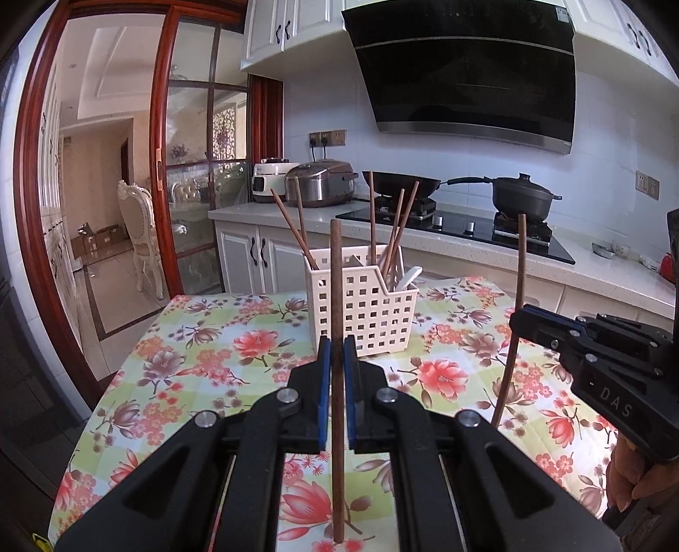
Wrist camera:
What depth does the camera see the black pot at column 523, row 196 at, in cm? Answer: 66.1
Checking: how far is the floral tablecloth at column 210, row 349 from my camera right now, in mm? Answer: 391
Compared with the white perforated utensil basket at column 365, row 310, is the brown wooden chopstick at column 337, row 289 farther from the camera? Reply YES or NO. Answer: NO
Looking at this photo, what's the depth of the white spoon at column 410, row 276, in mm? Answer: 372
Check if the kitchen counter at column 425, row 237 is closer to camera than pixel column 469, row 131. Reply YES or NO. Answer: YES
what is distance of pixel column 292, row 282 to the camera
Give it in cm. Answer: 108.2
